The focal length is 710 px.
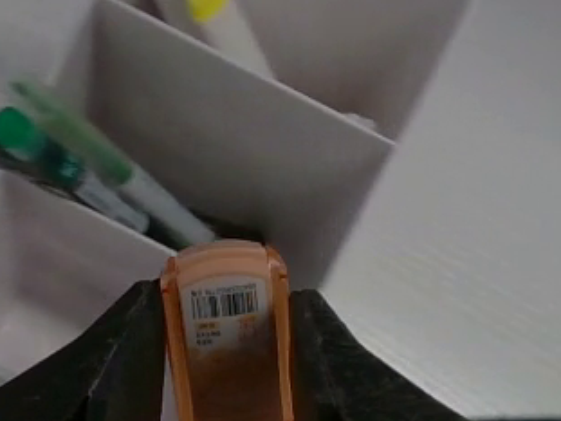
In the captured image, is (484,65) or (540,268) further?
(484,65)

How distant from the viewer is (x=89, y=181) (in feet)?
0.62

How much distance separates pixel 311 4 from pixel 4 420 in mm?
184

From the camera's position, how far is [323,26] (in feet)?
0.77

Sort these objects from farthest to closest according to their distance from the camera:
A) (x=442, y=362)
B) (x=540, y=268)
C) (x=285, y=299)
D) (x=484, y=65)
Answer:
(x=484, y=65) > (x=540, y=268) > (x=442, y=362) > (x=285, y=299)

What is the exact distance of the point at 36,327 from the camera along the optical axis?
259mm

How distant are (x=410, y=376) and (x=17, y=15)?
229 mm

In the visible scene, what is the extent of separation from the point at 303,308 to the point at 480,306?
0.20 metres

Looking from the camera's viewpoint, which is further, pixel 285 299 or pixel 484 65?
pixel 484 65

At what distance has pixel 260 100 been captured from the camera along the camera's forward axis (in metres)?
0.20

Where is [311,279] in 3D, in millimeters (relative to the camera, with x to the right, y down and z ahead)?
(9, 20, 210)

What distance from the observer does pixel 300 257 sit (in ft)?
0.77

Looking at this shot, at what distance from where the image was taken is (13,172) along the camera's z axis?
7.16 inches

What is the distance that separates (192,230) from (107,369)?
0.14m

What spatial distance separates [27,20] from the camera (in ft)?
1.00

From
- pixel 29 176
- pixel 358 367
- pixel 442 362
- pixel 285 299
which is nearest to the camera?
pixel 358 367

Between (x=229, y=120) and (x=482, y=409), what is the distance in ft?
0.55

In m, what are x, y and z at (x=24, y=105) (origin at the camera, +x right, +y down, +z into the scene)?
(-0.063, -0.026, 0.171)

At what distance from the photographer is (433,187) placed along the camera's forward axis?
12.89 inches

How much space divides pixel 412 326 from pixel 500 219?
2.76 inches

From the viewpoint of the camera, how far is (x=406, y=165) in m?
0.33

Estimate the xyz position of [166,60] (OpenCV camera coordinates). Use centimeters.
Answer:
(-3.3, -4.3, 20.4)
